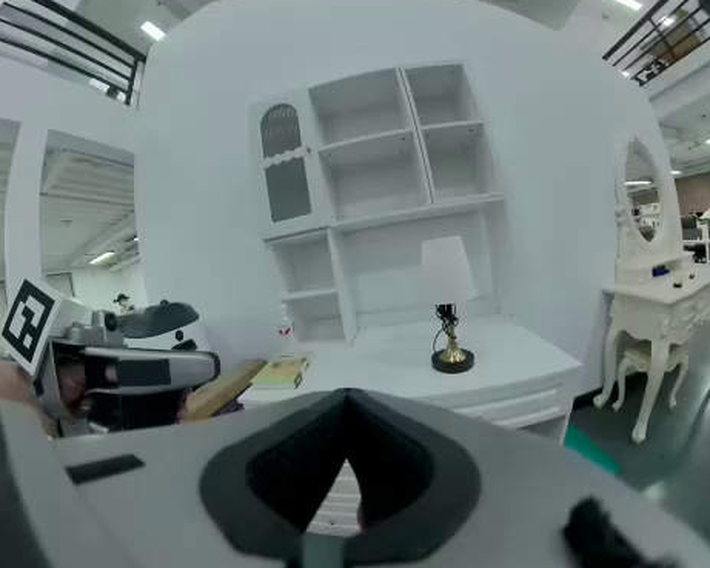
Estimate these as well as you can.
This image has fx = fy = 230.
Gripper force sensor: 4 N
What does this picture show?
A wide-angle view from a gripper camera shows a white desk with shelves against a white wall, with a second gripper on the left and a white vanity table on the right.
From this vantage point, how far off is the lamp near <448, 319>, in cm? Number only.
66.3
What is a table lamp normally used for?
It is used to light up a desk or the area around it.
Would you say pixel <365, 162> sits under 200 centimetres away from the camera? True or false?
True
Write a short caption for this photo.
A gripper's view of a white desk and shelves in a bright indoor space.
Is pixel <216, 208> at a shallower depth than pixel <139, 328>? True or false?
False
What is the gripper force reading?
4 N
